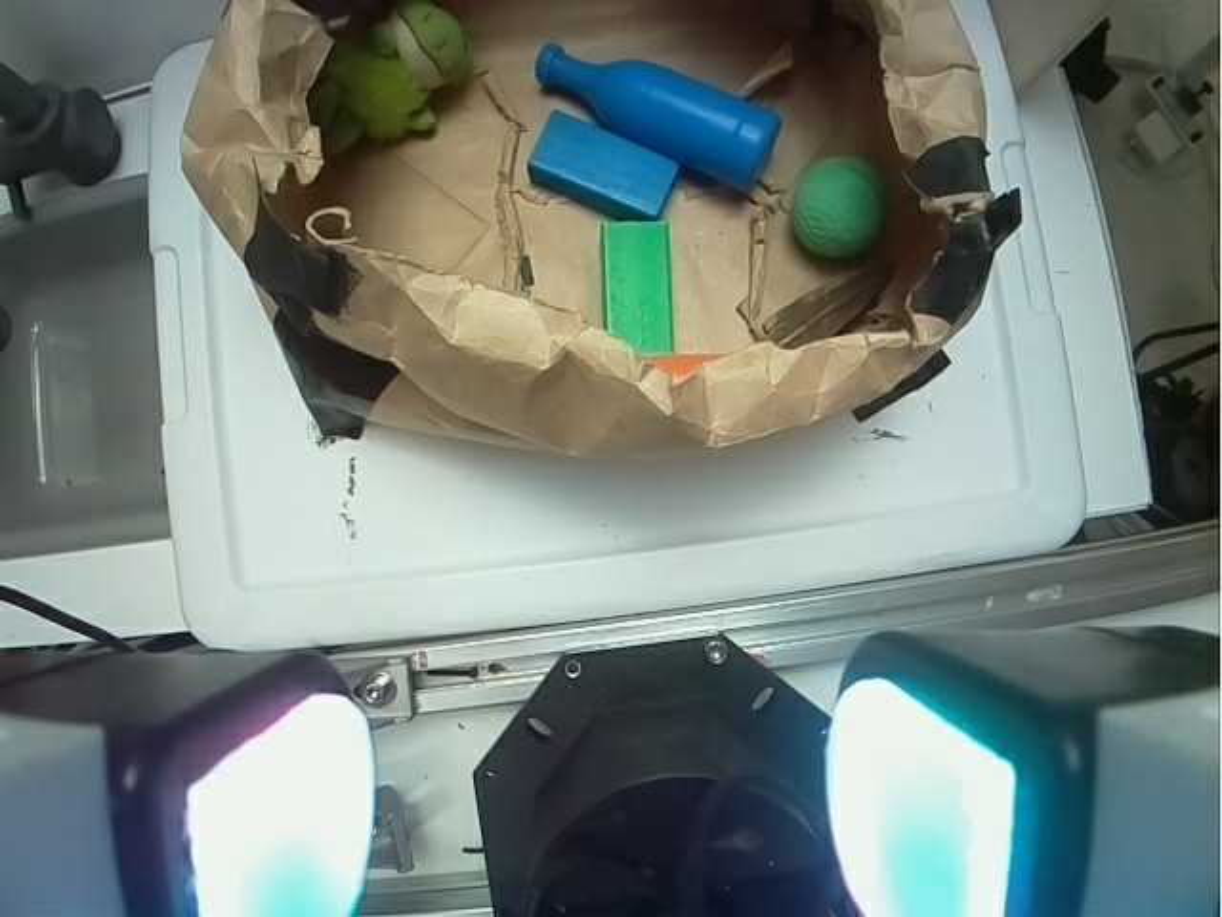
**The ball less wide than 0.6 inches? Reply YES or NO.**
NO.

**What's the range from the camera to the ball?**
Approximately 9.8 inches.

